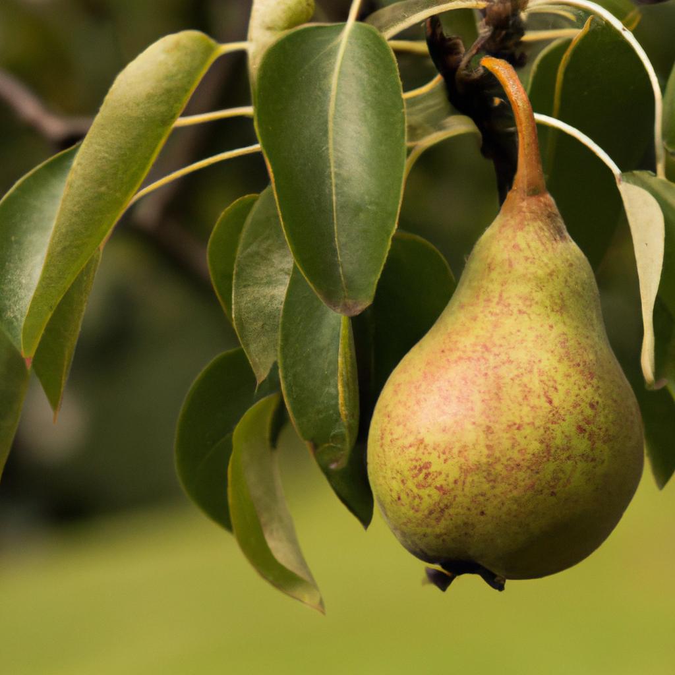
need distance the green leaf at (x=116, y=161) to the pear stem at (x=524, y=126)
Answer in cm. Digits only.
9.5
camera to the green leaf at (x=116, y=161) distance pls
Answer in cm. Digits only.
35.5
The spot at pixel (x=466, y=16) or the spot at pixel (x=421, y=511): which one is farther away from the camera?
spot at pixel (x=466, y=16)
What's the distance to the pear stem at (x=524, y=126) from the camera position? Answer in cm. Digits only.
36.0
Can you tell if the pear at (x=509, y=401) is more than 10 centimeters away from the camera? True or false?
True.
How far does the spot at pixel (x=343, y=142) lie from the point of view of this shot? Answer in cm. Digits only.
34.6
